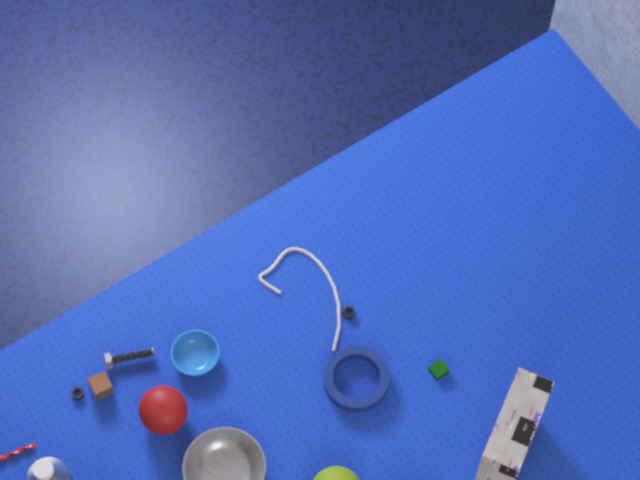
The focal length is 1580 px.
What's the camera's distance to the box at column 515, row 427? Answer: around 2.33 meters
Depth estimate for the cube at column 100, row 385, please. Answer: around 2.52 meters
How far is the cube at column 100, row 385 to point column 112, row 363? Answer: around 0.05 meters
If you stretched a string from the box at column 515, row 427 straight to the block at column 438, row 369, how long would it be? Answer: around 0.25 meters
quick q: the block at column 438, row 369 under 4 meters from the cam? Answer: yes
